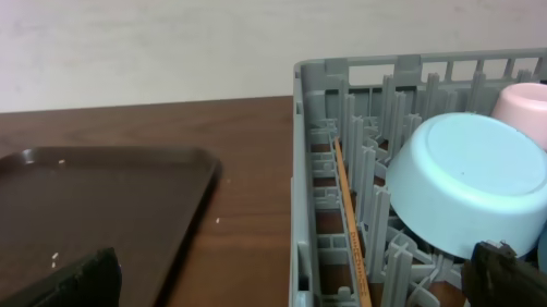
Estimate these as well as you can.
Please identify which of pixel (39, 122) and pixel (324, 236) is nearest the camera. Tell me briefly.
Pixel (324, 236), by the look of it.
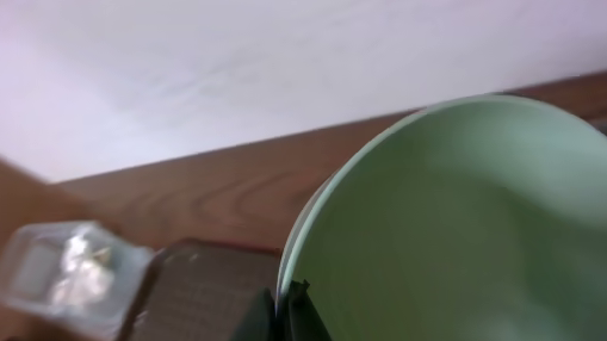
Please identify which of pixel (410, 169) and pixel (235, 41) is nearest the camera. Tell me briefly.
Pixel (410, 169), by the look of it.
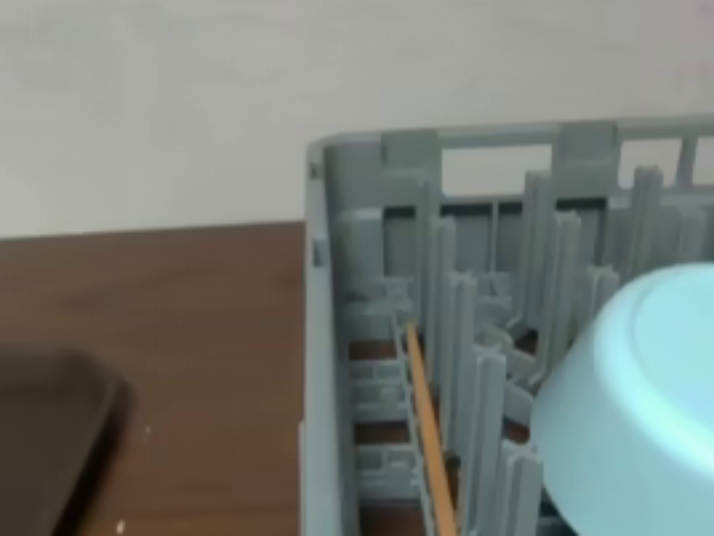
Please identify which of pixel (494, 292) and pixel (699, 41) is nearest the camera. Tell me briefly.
Pixel (494, 292), by the look of it.
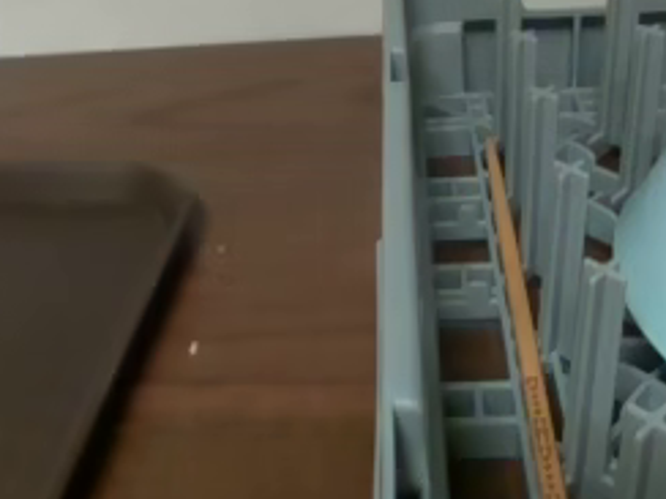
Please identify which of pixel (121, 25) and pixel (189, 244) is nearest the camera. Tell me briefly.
Pixel (189, 244), by the look of it.
